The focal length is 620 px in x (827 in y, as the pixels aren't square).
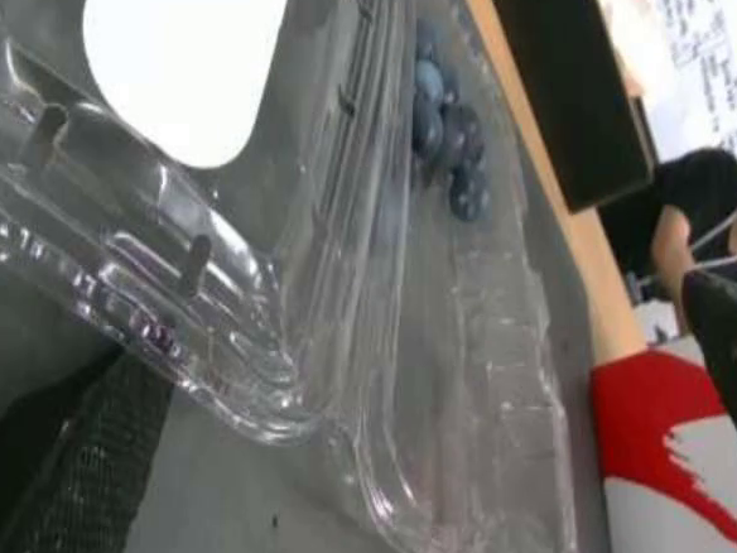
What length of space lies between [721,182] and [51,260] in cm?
190.1

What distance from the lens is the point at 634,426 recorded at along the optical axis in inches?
15.91

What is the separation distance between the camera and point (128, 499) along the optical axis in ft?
0.332

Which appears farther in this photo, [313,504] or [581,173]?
[581,173]

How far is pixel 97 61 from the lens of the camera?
0.125 m

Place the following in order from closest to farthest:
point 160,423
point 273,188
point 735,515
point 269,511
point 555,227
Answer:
point 160,423, point 269,511, point 273,188, point 735,515, point 555,227

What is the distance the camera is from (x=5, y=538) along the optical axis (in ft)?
0.230

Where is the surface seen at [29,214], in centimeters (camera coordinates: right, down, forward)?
(-5.8, -0.8, 10.5)

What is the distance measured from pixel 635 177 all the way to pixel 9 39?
21.42 inches

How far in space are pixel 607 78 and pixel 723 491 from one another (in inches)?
11.30

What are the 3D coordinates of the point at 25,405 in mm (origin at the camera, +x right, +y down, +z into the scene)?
(-51, 14, 91)

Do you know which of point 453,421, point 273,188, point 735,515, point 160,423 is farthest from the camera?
point 735,515

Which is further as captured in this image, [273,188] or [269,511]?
[273,188]

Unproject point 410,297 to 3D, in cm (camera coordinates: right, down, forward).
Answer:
(1.5, 0.6, 22.1)

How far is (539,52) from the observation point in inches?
21.21

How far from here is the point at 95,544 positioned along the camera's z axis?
0.295ft

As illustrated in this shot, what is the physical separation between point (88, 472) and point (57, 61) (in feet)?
0.205

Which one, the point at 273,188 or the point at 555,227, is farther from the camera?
the point at 555,227

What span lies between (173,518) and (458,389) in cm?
14.6

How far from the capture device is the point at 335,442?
164mm

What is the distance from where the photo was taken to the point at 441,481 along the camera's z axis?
21.0cm

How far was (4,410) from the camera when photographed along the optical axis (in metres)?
0.094
